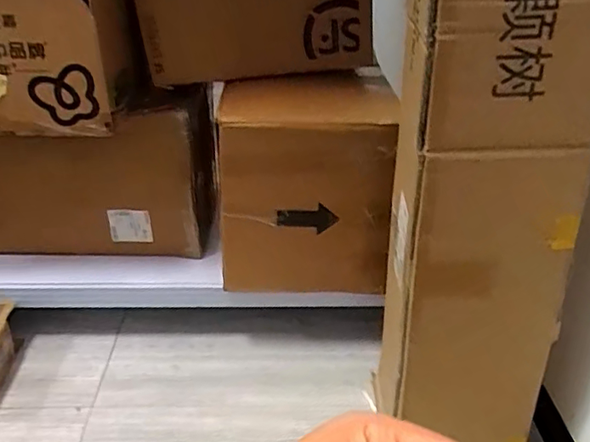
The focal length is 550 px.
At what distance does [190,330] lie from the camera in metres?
1.124

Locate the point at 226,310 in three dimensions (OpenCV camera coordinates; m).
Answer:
(-0.135, 0.178, 1.088)

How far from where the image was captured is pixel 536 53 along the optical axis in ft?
1.810

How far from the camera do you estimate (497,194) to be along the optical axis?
0.628 metres

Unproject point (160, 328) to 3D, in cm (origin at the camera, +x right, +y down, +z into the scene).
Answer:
(-27.4, 21.8, 111.6)

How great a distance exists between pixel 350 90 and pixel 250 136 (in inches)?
9.48

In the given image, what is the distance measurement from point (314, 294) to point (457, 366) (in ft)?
1.103

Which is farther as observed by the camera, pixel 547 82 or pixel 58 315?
pixel 58 315

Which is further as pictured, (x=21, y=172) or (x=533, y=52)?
(x=21, y=172)

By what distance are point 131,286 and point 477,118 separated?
72.7 cm

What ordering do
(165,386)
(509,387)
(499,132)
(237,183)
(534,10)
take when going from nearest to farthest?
1. (534,10)
2. (499,132)
3. (509,387)
4. (237,183)
5. (165,386)

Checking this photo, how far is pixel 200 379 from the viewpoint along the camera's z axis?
41.02 inches

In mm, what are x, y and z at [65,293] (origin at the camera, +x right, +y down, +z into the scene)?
(-442, 140, 1057)

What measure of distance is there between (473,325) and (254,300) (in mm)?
450

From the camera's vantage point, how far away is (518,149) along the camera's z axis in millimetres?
599

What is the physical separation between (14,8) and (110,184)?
1.151ft

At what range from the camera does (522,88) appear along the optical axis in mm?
568

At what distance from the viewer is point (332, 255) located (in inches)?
38.87

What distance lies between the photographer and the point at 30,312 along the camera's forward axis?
1074mm

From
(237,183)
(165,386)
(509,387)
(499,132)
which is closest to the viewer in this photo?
(499,132)

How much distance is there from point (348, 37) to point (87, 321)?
741 millimetres

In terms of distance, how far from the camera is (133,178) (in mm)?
1076

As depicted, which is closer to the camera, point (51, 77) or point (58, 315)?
point (51, 77)
